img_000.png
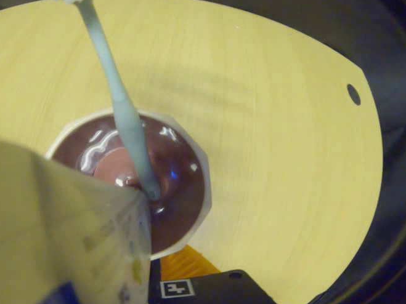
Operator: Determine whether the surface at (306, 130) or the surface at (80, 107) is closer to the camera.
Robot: the surface at (80, 107)
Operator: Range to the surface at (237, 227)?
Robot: 22.4 cm
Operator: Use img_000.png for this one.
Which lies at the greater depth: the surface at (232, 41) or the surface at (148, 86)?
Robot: the surface at (232, 41)
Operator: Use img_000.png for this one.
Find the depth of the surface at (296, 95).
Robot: 29.0 cm
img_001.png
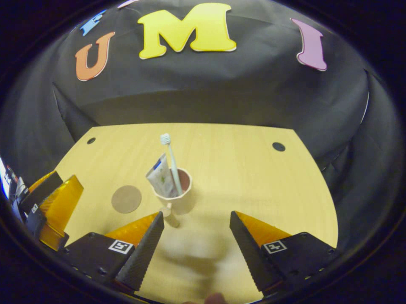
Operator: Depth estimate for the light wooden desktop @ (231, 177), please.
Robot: 35.5 cm
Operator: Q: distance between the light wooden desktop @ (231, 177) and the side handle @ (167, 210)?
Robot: 21.0 cm
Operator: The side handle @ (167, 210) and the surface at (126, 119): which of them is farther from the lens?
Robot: the surface at (126, 119)
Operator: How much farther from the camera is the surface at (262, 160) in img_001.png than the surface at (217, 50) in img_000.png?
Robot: 12.7 cm
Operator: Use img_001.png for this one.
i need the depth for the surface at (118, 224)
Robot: 23.8 cm
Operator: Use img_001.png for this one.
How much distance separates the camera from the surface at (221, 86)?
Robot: 43.8 cm
